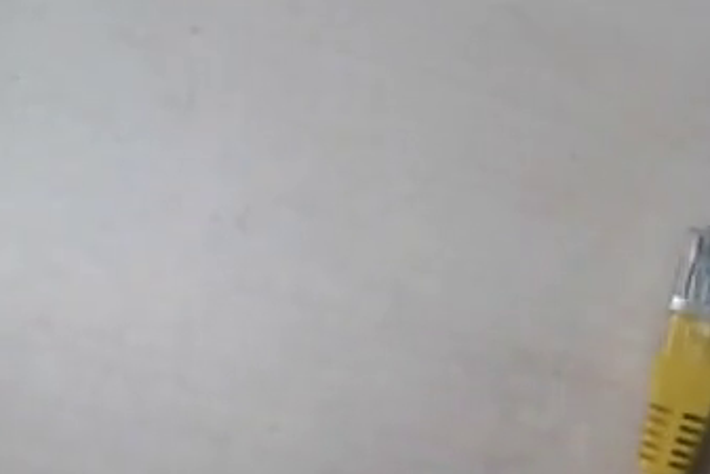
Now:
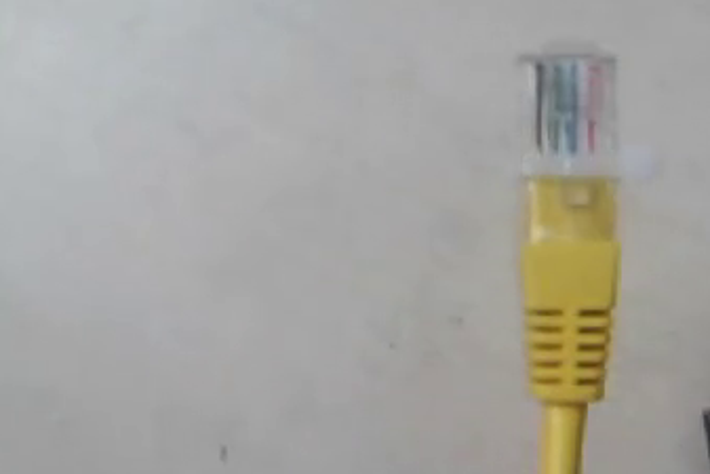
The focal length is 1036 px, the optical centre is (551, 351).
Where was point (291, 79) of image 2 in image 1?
[284, 358]
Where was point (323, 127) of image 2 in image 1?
[328, 401]
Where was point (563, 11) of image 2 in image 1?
[553, 205]
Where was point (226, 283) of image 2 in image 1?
out of view
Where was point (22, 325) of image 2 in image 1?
out of view
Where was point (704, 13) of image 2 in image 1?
out of view
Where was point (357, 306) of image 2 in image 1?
out of view
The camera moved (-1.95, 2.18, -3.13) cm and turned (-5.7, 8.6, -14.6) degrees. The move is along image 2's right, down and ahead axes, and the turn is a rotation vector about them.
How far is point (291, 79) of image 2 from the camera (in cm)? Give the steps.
Match in image 1: (284, 358)
Lens distortion: small
Without the rotation = (284, 358) rotated by (5.7, -8.6, 14.6) degrees = (130, 161)
Shift in x = 130 - 291 = -161 px
Pixels from centre = 130 - 551 = -421 px
Depth = (focal length * move right - pixels from centre * move ahead) / shift = (1036 * (-1.95) - (-421) * (-3.13)) / (-161) = (-2020.2 - 1317.73) / (-161) = -3337.93 / (-161) = 20.7 cm
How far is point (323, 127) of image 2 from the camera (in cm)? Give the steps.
Match in image 1: (328, 401)
Lens distortion: small
Without the rotation = (328, 401) rotated by (5.7, -8.6, 14.6) degrees = (167, 218)
Shift in x = 167 - 323 = -156 px
Pixels from centre = 167 - 551 = -384 px
Depth = (focal length * move right - pixels from centre * move ahead) / shift = (1036 * (-1.95) - (-384) * (-3.13)) / (-156) = (-2020.2 - 1201.92) / (-156) = -3222.12 / (-156) = 20.7 cm
